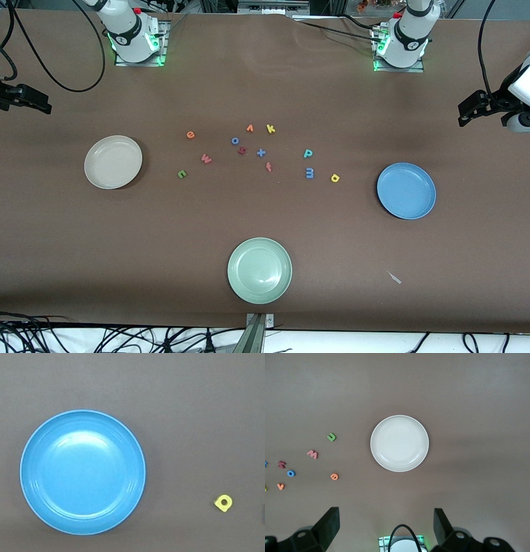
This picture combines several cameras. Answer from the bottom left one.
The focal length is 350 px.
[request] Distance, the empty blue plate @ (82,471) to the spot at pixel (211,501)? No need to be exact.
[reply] approx. 22 cm
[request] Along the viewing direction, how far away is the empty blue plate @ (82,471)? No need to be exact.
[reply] approx. 56 cm
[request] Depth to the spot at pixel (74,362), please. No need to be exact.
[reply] approx. 57 cm
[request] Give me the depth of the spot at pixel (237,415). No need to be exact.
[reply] approx. 60 cm
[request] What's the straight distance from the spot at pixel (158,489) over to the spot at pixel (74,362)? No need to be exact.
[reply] approx. 25 cm
